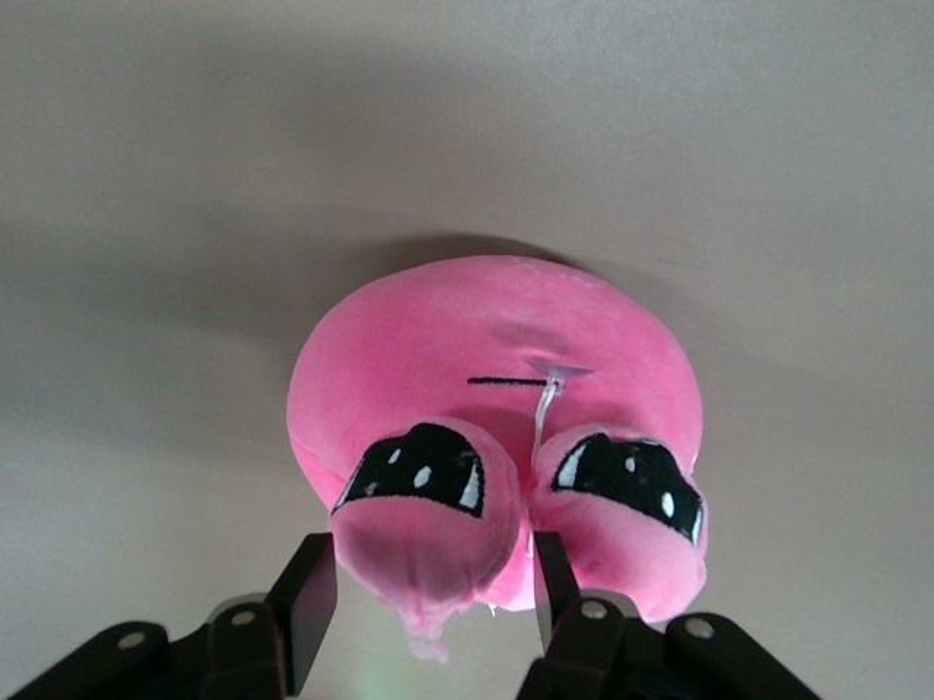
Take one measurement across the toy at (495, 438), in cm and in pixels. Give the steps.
Actual size ~ 13.7 cm
Edge pixels: (481, 257), (510, 608)
Apparent size = sqrt((510 - 481)**2 + (608 - 257)**2) = 352 px
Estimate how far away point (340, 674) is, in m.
0.48
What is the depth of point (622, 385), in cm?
20.6
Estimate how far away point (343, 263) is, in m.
0.30
